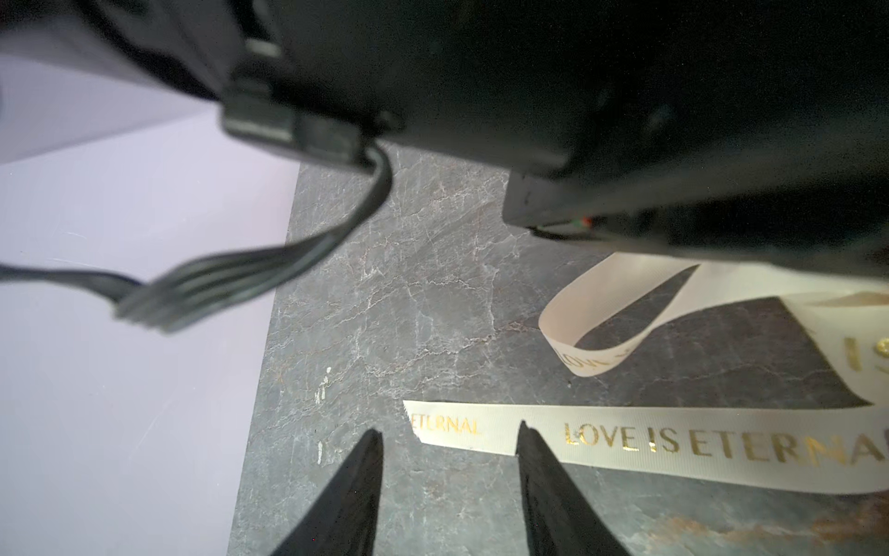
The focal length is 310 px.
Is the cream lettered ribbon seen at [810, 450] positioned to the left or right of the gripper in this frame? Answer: right
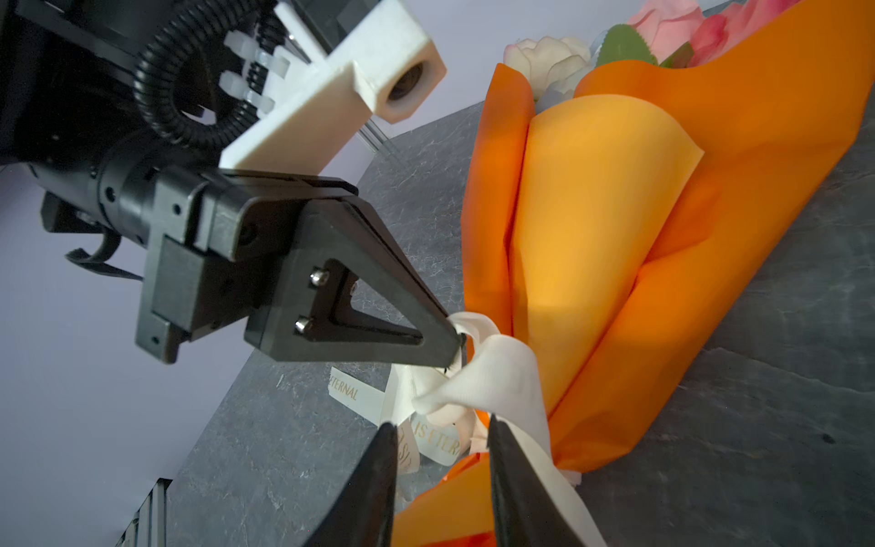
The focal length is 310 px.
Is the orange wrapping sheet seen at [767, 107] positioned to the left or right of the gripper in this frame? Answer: right
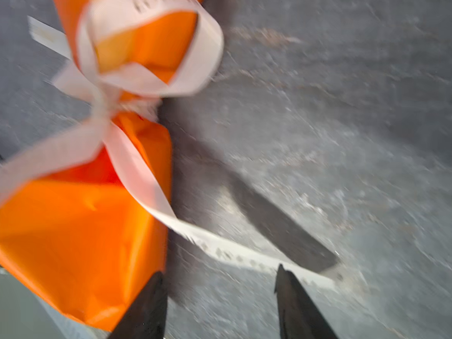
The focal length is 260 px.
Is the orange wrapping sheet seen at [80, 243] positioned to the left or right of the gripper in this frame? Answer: left
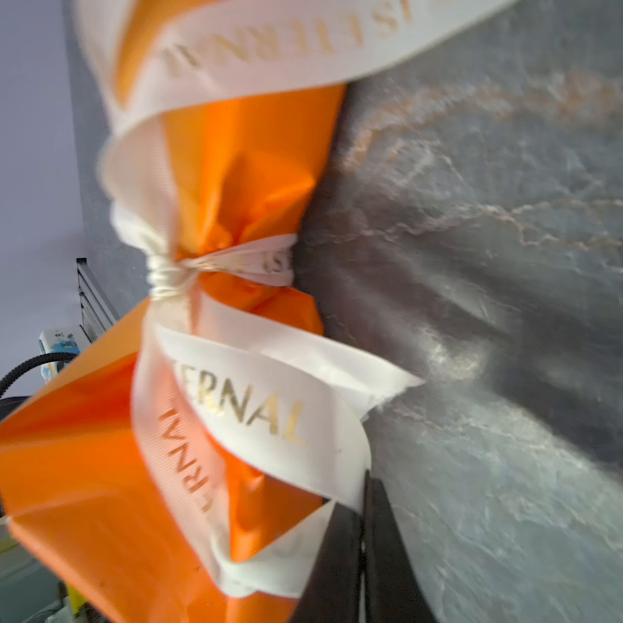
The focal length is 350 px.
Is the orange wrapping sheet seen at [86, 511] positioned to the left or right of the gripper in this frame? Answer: left
